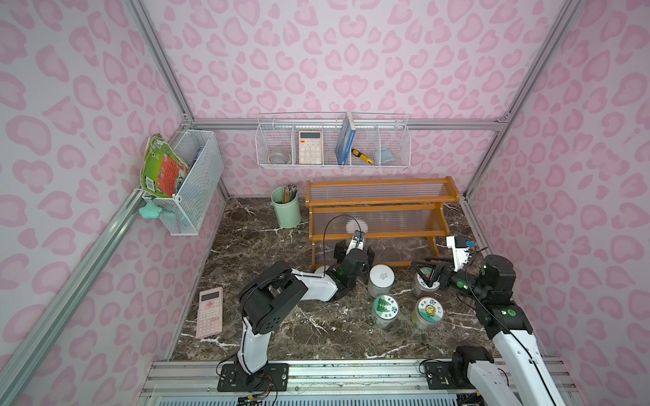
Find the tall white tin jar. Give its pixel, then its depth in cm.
(382, 277), 85.0 cm
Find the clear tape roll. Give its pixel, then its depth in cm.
(277, 158), 97.9 cm
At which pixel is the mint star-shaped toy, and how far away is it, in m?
(151, 209), 0.641 m
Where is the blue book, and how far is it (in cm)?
(345, 142), 89.7 cm
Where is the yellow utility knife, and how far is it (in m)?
(354, 151), 1.001 m
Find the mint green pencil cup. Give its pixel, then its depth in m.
(288, 214), 1.076 m
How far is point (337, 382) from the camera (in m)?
0.74
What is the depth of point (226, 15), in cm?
73.5
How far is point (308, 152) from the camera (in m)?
0.96
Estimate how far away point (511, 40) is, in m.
0.79
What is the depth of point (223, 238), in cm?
108.2
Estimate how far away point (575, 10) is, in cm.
69.5
